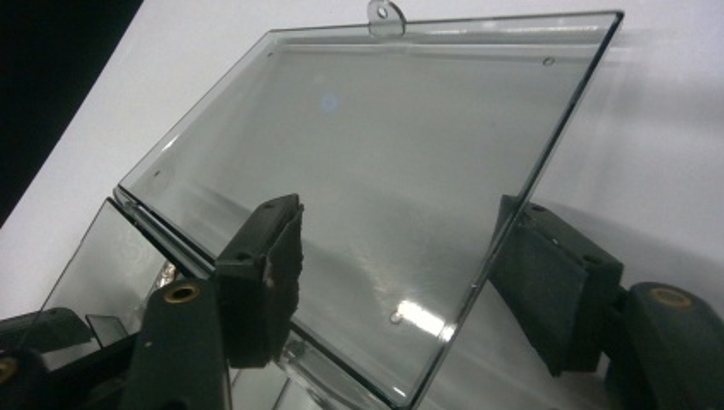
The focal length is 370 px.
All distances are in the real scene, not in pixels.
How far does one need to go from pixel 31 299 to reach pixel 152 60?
0.23m

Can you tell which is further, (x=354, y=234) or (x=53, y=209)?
(x=53, y=209)

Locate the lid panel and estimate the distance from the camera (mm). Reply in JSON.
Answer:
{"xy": [376, 171], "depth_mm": 144}

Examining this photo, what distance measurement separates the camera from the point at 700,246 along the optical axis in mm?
89

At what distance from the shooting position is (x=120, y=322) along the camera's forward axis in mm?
197

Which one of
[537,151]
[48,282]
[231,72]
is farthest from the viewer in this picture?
[48,282]

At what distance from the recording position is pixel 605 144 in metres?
0.11

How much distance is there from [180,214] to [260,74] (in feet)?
0.31

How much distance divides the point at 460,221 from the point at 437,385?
0.144 ft

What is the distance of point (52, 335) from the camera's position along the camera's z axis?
176mm

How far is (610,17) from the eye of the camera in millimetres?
103

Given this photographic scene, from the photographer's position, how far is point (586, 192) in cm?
10.7

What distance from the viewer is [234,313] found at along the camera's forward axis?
0.234 ft

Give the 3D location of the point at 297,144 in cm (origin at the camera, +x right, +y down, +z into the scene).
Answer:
(-3.1, -2.9, 18.1)

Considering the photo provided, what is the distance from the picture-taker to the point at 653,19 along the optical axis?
11.5 centimetres

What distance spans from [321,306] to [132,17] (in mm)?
529

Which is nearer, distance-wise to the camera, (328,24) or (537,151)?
(537,151)

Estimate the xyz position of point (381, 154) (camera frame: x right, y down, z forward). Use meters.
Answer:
(0.008, -0.020, 0.147)
